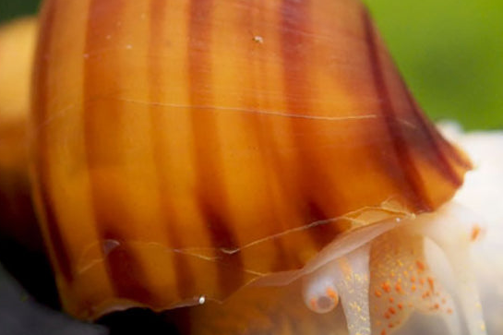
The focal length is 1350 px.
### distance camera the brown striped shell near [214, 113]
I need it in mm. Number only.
63

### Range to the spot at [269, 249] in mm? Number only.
63

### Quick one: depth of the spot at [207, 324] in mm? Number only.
66

